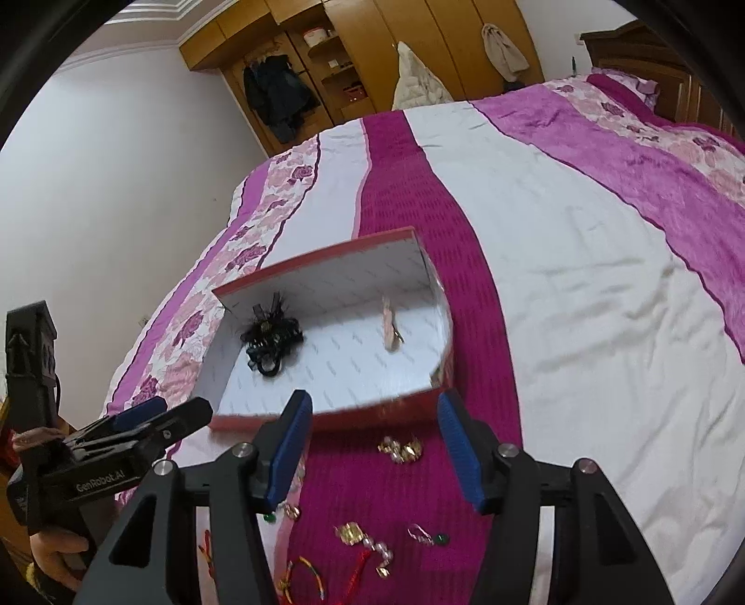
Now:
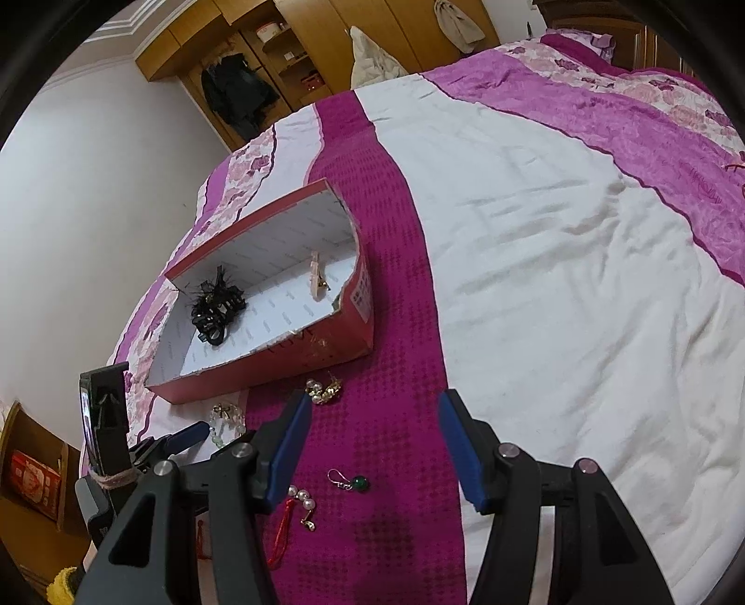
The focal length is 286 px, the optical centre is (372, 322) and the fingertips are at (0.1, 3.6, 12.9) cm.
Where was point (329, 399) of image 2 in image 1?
[410, 460]
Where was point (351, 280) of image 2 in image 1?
[449, 354]
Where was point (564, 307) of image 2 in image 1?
[621, 393]
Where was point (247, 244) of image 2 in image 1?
[313, 276]
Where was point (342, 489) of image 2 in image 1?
[422, 542]
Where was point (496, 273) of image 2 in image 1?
[569, 355]
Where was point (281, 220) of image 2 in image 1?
[356, 260]
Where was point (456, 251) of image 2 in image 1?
[532, 325]
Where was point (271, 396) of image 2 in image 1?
[340, 446]
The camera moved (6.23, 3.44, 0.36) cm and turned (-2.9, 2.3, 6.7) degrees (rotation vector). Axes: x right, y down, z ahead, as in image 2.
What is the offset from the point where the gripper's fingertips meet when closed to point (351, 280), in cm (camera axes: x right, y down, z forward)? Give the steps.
Match in image 1: (449, 354)
Lens distortion: small
Without the rotation = (449, 354) rotated by (2.9, -2.3, -6.7) degrees = (439, 331)
Disparity in x = 439 - 351 = 88 px
Pixels from centre = 439 - 372 = 67 px
Depth = (focal length * move right - pixels from centre * move ahead) / disparity = (286 * 6.23 - 67 * 0.36) / 88 = (1781.78 - 24.12) / 88 = 1757.66 / 88 = 20.0 cm
Right of the camera = (x - centre x) * depth / focal length = (351 - 372) * 20.0 / 286 = -1.5 cm
Down from the camera = (y - centre y) * depth / focal length = (280 - 322) * 20.0 / 286 = -2.9 cm
Offset = (right, down, depth) - fingertips = (-1.5, -2.9, 20.0) - (0.1, 3.6, 12.9) = (-1.6, -6.5, 7.1) cm
Between the fingers? no
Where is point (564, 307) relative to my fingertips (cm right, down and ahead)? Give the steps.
Match in image 1: (621, 393)
Lens distortion: too large to triangulate
Depth ~ 15.8 cm
Right of the camera ~ 12.7 cm
Down from the camera ~ -1.0 cm
Offset = (right, down, depth) - fingertips = (12.7, -1.0, 15.8) - (0.1, 3.6, 12.9) = (12.6, -4.6, 2.9) cm
Between the fingers? no
